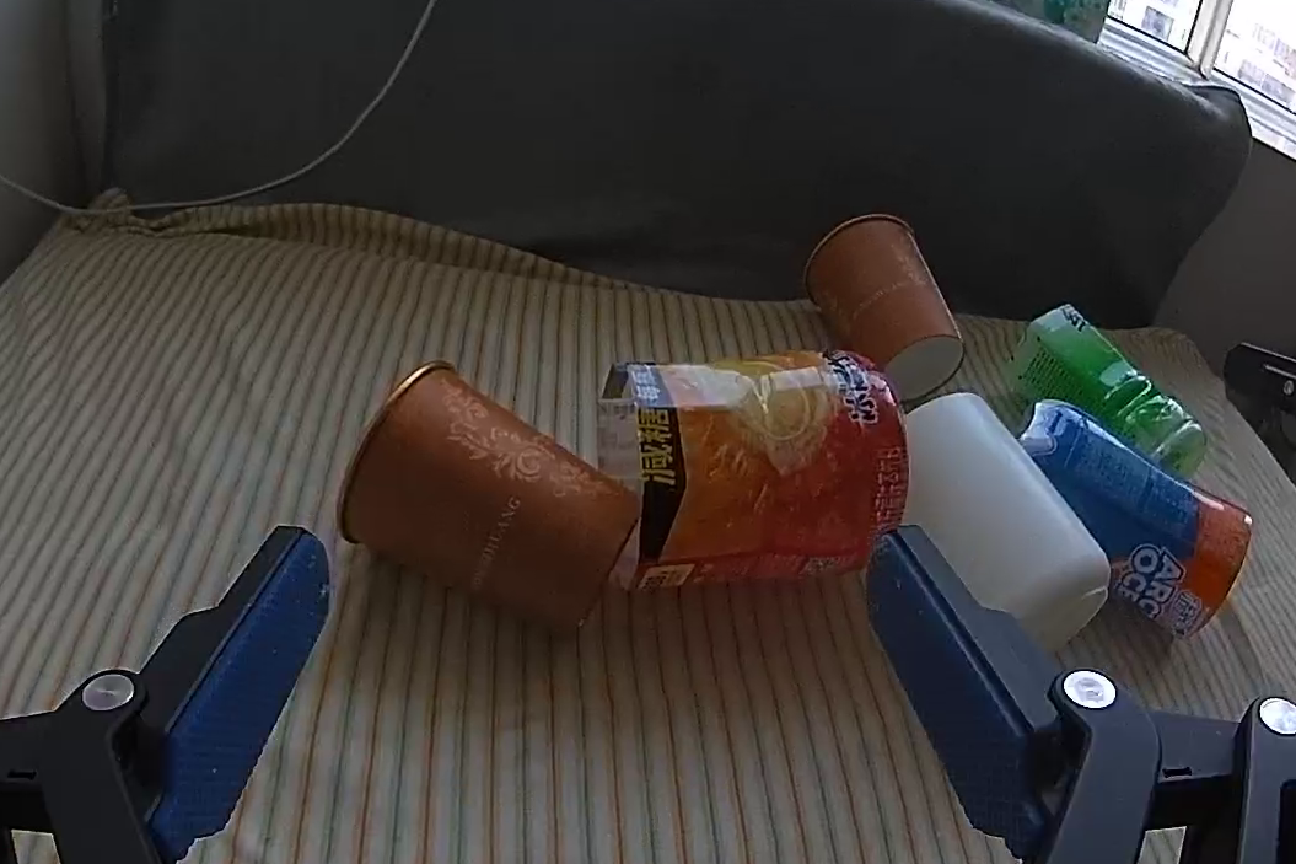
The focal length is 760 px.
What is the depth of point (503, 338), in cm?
37.1
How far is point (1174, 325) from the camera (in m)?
0.535
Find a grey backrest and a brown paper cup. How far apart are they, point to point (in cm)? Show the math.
Grey backrest: pixel (670, 107), depth ≈ 42.2 cm
Brown paper cup: pixel (458, 489), depth ≈ 21.8 cm
Offset in the image plane ≈ 19.3 cm
Depth offset = 42.2 − 21.8 = 20.4 cm
Straight-line distance = √(offset in the image plane² + depth offset²) = √(19.3² + 20.4²) = 28.1 cm
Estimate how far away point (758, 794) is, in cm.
19.7
